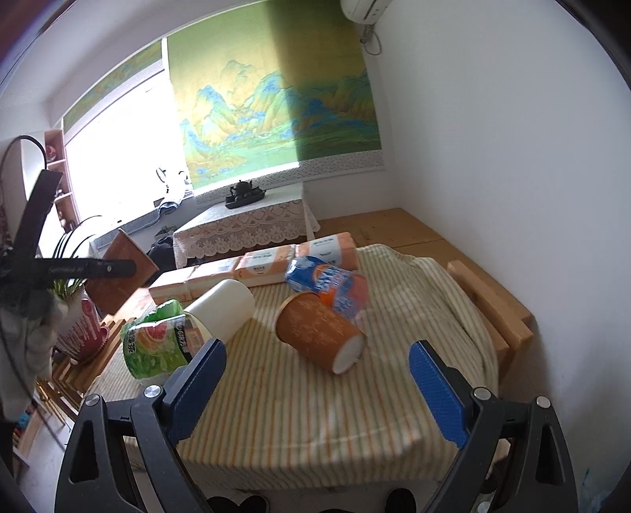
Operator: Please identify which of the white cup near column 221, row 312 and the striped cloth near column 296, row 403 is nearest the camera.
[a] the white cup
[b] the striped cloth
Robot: b
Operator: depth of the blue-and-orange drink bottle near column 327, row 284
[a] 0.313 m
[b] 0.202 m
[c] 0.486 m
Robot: a
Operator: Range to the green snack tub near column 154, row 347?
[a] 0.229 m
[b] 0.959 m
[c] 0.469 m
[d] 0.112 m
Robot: a
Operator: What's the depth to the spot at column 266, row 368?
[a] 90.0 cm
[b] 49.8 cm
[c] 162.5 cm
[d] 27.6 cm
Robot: d
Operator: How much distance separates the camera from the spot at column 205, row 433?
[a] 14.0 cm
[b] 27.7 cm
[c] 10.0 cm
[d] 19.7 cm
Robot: d
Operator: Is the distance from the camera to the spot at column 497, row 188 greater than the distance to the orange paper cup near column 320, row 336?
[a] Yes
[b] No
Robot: a
